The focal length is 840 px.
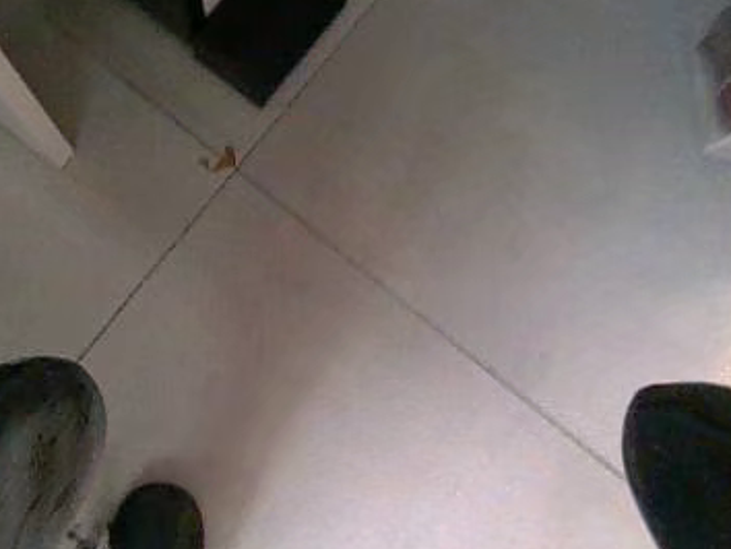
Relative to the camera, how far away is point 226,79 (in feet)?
2.199

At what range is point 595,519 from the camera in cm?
66.1

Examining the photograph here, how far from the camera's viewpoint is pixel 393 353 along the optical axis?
0.661 metres

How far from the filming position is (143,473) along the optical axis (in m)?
0.626

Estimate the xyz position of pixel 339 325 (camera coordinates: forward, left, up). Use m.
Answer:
(0.658, 0.022, -0.041)

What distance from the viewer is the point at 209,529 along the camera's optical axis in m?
0.625

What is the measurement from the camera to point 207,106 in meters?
0.672

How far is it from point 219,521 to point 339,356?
15.8cm

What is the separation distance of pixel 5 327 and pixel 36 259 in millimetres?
58

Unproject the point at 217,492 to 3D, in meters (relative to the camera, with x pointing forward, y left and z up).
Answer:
(0.630, 0.115, -0.168)

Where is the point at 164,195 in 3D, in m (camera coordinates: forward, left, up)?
(0.658, 0.160, 0.062)

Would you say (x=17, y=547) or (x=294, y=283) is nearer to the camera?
(x=17, y=547)

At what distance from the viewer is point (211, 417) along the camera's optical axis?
639 millimetres

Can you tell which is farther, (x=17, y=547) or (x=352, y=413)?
(x=352, y=413)

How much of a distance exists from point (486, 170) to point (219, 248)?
224mm

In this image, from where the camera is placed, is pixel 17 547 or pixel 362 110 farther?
pixel 362 110

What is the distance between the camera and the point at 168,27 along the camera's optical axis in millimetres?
673

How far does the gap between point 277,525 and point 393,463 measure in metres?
0.102

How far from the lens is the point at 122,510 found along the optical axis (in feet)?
1.987

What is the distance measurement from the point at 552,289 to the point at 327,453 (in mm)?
223

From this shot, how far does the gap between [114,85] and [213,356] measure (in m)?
0.229
